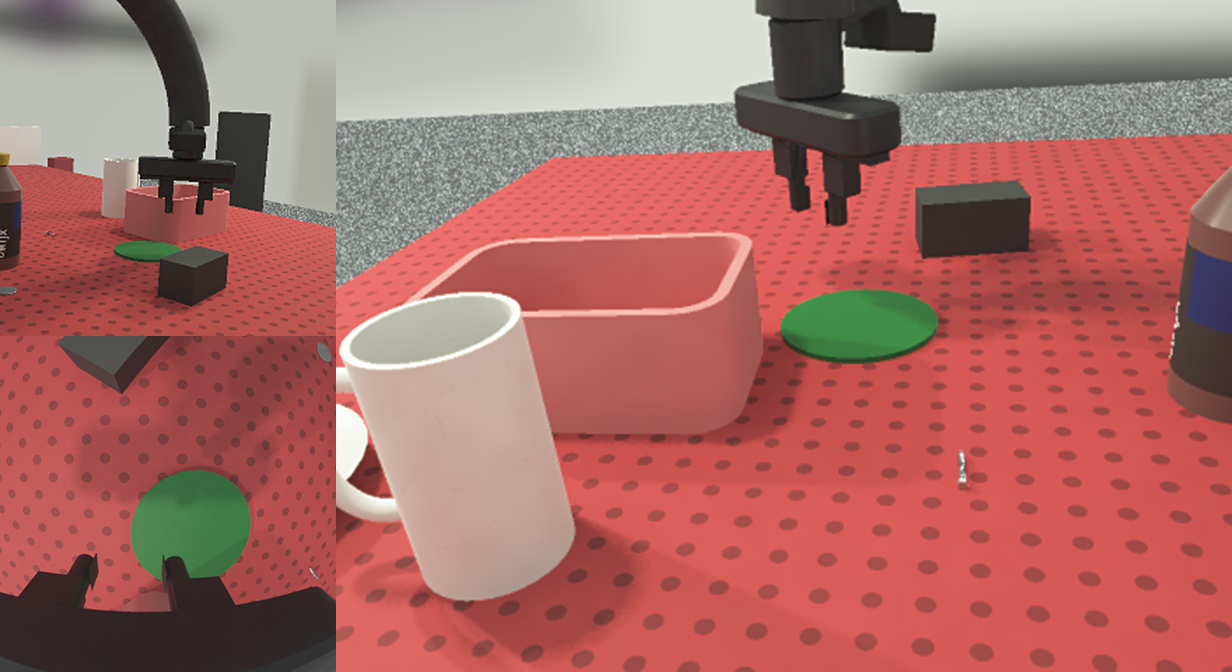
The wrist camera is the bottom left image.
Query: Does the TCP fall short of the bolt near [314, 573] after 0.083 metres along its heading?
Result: No
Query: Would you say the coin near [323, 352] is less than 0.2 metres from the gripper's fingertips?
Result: No
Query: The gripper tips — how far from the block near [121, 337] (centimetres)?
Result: 12.9 centimetres
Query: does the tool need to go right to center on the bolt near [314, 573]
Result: Yes
